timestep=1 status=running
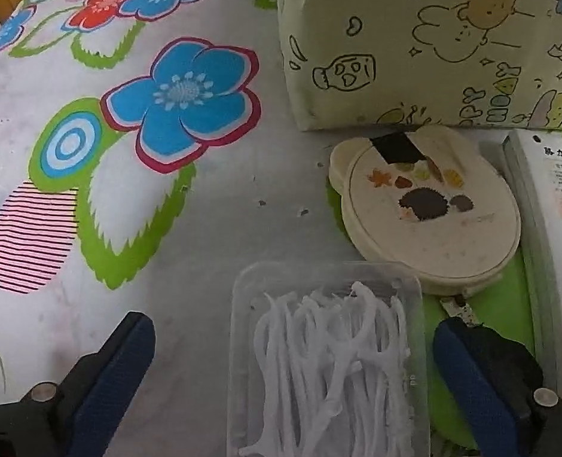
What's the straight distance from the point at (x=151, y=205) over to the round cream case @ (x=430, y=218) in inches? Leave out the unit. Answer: 4.4
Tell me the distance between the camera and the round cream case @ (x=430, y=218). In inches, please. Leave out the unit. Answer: 5.0
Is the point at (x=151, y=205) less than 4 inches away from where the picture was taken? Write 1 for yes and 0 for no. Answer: 0
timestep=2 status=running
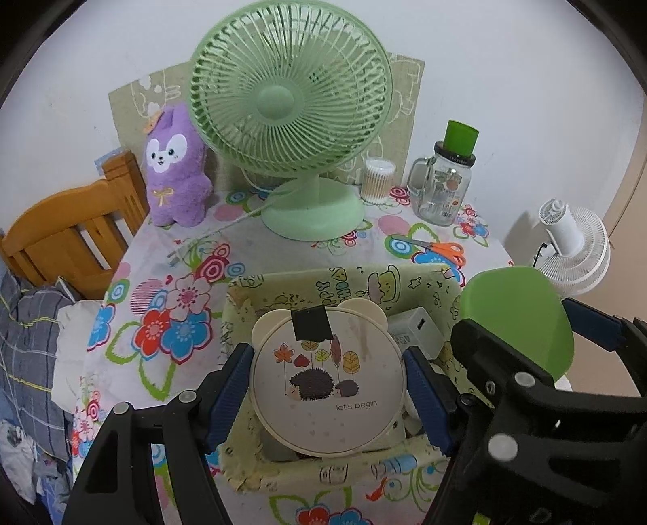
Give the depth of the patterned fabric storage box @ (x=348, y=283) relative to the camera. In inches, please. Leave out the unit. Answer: 8.2
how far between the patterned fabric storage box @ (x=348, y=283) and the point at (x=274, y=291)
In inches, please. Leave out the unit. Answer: 2.5
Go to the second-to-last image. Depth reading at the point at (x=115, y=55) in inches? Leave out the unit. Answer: 7.7
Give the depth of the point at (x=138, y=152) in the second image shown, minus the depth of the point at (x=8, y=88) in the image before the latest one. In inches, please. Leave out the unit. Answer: 6.0
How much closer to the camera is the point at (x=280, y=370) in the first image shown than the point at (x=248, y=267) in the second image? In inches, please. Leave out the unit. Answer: 8.3
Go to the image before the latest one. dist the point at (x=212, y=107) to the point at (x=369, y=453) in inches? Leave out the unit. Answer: 6.4
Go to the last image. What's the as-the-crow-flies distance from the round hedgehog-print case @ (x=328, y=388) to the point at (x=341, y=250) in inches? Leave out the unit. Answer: 10.7
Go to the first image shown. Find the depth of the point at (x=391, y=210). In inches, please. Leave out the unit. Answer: 5.1
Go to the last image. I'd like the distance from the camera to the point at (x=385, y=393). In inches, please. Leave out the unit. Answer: 4.0
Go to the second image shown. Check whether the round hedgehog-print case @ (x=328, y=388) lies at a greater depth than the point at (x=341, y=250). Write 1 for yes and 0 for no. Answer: 0
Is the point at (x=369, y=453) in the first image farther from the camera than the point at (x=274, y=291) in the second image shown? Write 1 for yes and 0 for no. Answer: 0
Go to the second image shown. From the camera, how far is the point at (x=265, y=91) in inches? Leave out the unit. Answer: 6.6
